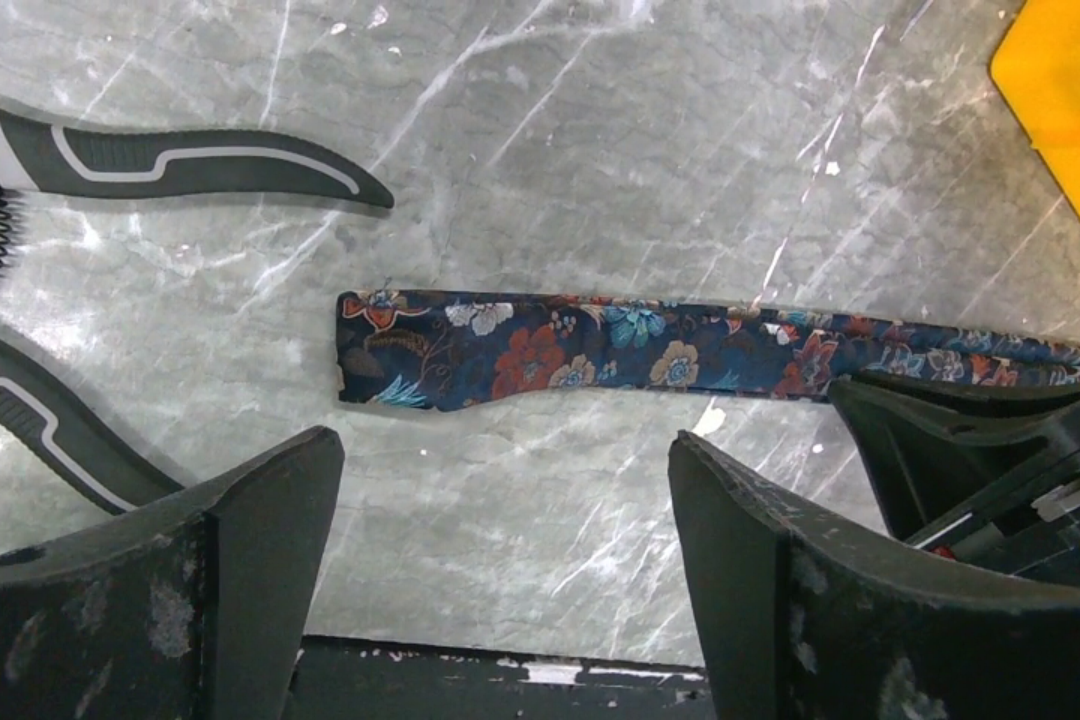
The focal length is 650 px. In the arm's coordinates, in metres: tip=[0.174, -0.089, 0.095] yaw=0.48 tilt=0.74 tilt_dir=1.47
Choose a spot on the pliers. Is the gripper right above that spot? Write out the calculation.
Pliers: at (32, 156)
Going straight down, the gripper lands at: (422, 370)
Offset right in the image ≈ -0.092 m
Offset up in the image ≈ 0.063 m
Image right, in the arm's axes = (cos(yaw), sin(yaw)) = (cos(0.48), sin(0.48)) = (0.887, 0.462)
Image up, in the arm's axes = (-sin(yaw), cos(yaw)) = (-0.462, 0.887)
Move = offset right × image right + offset up × image up = -0.092 × (0.887, 0.462) + 0.063 × (-0.462, 0.887) = (-0.111, 0.013) m
Target = tip + move = (0.174, -0.089) + (-0.111, 0.013) = (0.063, -0.076) m
Distance to move = √((-0.111)² + 0.013²) = 0.112 m
Lined up (within 0.02 m)? 0.112 ≥ 0.02, so no
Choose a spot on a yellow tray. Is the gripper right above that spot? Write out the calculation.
Yellow tray: at (1079, 60)
Going straight down, the gripper lands at: (422, 370)
Offset right in the image ≈ 0.278 m
Offset up in the image ≈ 0.108 m
Image right, in the arm's axes = (cos(yaw), sin(yaw)) = (cos(0.48), sin(0.48)) = (0.887, 0.462)
Image up, in the arm's axes = (-sin(yaw), cos(yaw)) = (-0.462, 0.887)
Move = offset right × image right + offset up × image up = 0.278 × (0.887, 0.462) + 0.108 × (-0.462, 0.887) = (0.197, 0.224) m
Target = tip + move = (0.174, -0.089) + (0.197, 0.224) = (0.371, 0.135) m
Distance to move = √(0.197² + 0.224²) = 0.298 m
Lined up (within 0.02 m)? 0.298 ≥ 0.02, so no
